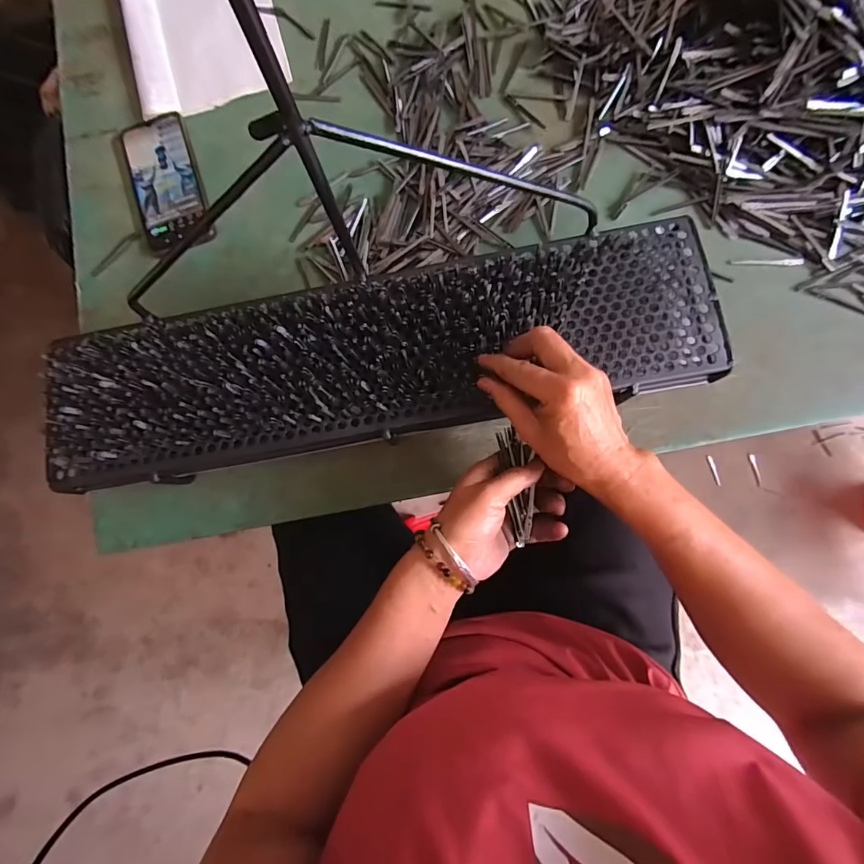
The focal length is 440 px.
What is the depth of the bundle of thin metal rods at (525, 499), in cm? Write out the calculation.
Edge pixels: (509, 426), (527, 544)
True size parallel to the image plane ≈ 9.8 cm
Size in pixels = √((527 − 509)² + (544 − 426)²) = 119 px
Depth = focal length × true size ÷ size in pixels = 440 × 9.8 ÷ 119 = 36.2 cm
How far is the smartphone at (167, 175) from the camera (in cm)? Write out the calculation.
Edge pixels: (142, 122), (173, 245)
True size parallel to the image plane ≈ 14.3 cm
Size in pixels = √((173 − 142)² + (245 − 122)²) = 127 px
Depth = focal length × true size ÷ size in pixels = 440 × 14.3 ÷ 127 = 49.5 cm
